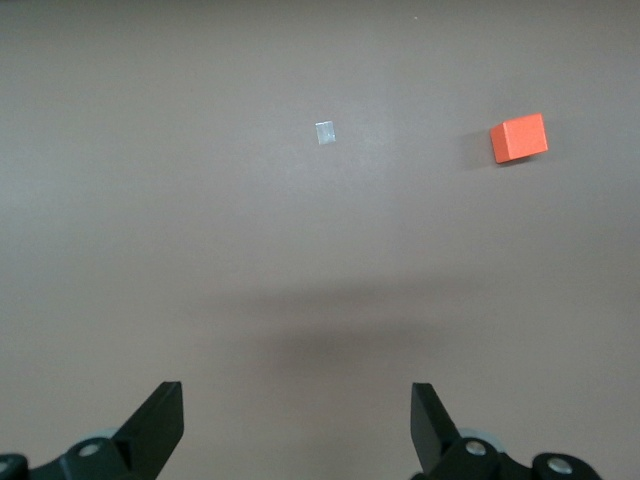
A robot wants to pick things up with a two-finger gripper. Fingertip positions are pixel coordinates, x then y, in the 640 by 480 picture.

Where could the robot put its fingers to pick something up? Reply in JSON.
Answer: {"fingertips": [[514, 166], [515, 113]]}

